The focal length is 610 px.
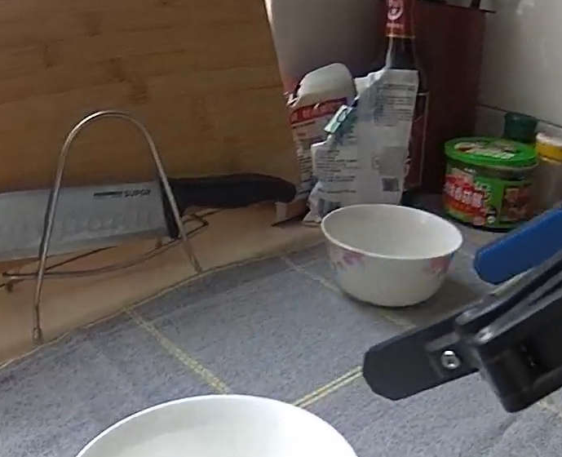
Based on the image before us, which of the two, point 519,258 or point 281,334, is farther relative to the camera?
point 281,334

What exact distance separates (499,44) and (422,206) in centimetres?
24.3

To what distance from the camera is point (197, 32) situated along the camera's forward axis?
514mm

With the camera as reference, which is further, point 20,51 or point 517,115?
point 517,115

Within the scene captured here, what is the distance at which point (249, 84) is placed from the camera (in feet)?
1.798

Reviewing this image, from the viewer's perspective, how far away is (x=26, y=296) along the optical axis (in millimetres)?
480

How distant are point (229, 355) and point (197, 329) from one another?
41 mm

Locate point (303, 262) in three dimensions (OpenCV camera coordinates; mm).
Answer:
(20, 30, 538)

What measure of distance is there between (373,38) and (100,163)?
1.436 ft

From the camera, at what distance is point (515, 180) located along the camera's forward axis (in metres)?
0.613

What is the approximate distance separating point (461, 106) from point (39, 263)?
0.520 meters

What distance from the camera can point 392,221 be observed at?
0.525 meters

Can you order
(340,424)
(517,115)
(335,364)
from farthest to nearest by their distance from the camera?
1. (517,115)
2. (335,364)
3. (340,424)

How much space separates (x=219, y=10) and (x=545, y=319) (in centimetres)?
47.8

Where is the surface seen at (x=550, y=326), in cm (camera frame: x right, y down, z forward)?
(5.7, 1.9, 11.8)

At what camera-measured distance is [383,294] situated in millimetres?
450

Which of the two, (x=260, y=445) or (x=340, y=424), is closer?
(x=260, y=445)

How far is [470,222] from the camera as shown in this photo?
641mm

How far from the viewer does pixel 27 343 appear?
413 mm

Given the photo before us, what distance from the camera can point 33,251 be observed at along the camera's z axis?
41.3 centimetres

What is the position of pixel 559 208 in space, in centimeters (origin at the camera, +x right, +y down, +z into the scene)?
(11.5, -1.2, 23.5)

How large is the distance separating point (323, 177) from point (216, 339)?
0.247 m

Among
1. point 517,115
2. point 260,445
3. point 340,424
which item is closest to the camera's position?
point 260,445
